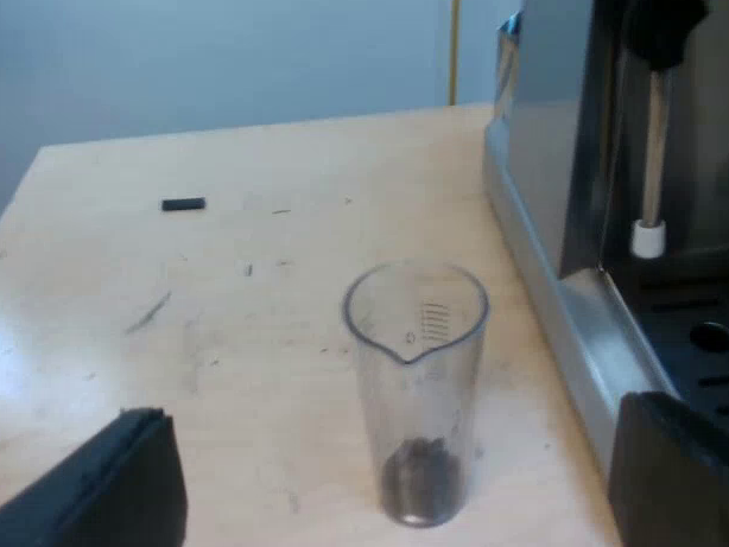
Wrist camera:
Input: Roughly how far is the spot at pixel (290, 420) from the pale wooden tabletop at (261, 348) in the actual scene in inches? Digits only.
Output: 2.3
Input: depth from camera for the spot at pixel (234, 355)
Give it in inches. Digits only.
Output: 16.0
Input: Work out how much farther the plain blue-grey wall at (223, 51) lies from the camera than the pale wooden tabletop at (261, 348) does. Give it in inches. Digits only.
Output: 23.9
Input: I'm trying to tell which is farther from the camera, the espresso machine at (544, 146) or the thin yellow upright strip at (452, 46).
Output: thin yellow upright strip
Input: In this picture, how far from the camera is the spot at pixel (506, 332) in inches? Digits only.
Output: 15.9
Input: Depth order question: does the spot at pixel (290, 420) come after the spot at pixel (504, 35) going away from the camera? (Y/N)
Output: N
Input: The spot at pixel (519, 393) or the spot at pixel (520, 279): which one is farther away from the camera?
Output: spot at pixel (520, 279)
